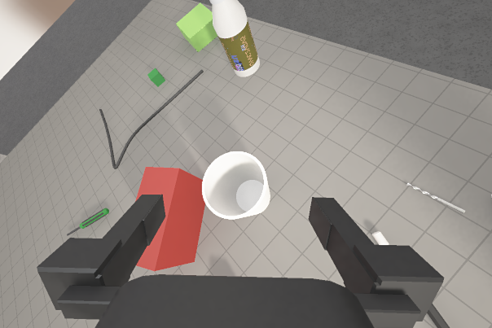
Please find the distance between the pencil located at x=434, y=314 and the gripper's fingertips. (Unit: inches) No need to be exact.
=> approximately 8 in
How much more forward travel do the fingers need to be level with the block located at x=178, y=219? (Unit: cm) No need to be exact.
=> approximately 9 cm
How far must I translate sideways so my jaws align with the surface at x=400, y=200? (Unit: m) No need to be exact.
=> right 0.18 m
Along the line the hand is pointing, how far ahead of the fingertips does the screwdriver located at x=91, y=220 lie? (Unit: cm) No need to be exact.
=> approximately 18 cm
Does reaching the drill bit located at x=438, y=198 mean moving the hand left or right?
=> right
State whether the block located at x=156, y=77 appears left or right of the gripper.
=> left
